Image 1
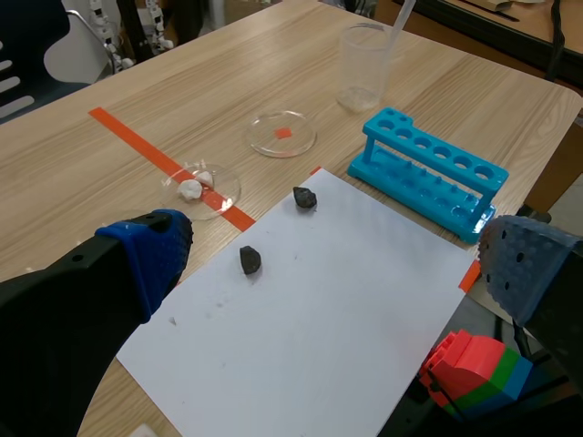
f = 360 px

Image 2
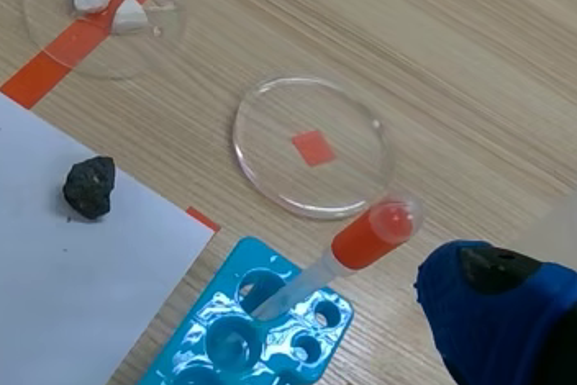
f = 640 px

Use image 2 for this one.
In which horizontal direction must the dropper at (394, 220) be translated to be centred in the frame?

left

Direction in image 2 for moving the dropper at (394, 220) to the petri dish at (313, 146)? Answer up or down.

up

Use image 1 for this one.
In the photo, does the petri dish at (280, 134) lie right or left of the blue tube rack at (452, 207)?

left

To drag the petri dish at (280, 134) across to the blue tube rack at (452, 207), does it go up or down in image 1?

down

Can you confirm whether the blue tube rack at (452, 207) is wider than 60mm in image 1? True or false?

True

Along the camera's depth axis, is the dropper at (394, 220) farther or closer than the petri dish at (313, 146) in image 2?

closer

